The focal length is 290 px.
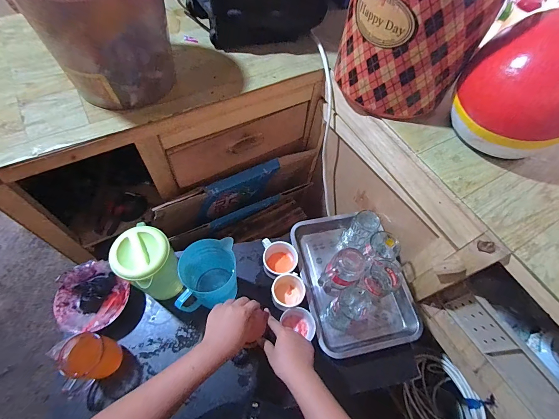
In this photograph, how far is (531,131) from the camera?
527mm

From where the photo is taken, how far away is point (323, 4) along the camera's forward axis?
0.727 m

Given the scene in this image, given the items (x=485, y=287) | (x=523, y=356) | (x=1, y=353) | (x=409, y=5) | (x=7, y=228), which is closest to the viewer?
(x=409, y=5)

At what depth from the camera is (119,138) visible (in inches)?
24.12

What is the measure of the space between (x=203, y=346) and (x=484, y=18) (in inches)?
28.47

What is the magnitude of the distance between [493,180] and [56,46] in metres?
0.872

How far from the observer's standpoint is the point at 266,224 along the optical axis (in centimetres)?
94.9

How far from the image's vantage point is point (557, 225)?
0.556 m

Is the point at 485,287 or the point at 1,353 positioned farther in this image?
the point at 1,353

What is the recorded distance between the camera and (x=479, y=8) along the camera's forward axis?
47.2 cm

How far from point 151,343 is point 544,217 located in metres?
0.867

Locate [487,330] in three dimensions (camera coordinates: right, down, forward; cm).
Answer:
(50.4, 29.3, 71.2)

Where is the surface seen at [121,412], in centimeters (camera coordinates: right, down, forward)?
(-21.6, 27.8, 40.4)

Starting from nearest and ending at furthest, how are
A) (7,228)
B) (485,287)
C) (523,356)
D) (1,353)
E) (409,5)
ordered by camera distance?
(409,5), (523,356), (485,287), (1,353), (7,228)

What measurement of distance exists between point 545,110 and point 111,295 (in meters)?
0.932

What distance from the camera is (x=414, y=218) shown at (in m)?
0.723

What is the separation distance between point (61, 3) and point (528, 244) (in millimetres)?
879

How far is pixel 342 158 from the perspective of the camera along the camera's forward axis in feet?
2.880

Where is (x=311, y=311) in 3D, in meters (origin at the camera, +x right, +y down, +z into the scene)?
(0.075, 0.244, 0.702)

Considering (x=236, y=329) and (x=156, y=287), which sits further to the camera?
(x=156, y=287)

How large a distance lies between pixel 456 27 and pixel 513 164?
0.318 m

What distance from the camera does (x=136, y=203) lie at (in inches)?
34.23

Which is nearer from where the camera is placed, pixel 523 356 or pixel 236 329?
pixel 236 329
